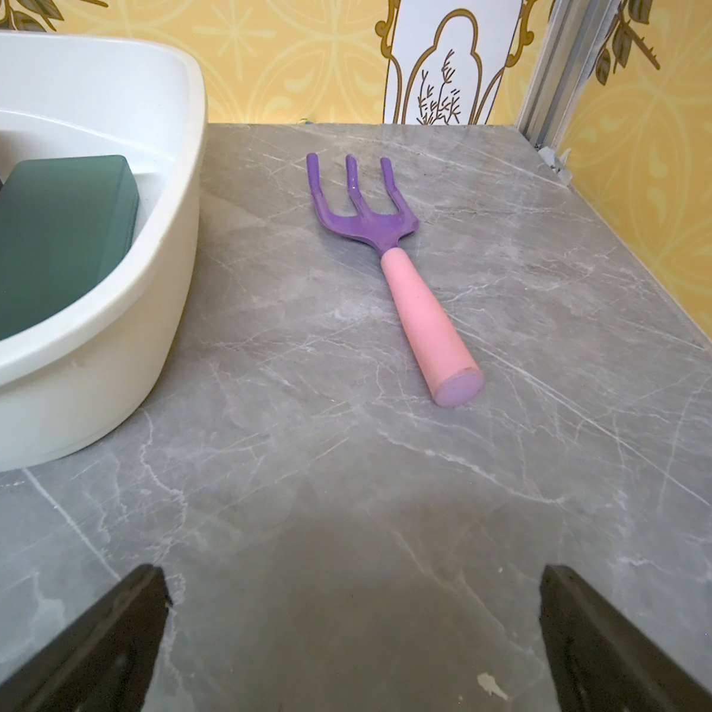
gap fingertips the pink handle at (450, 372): 11.7cm
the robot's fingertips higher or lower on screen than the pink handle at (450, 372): lower
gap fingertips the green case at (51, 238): 23.1cm
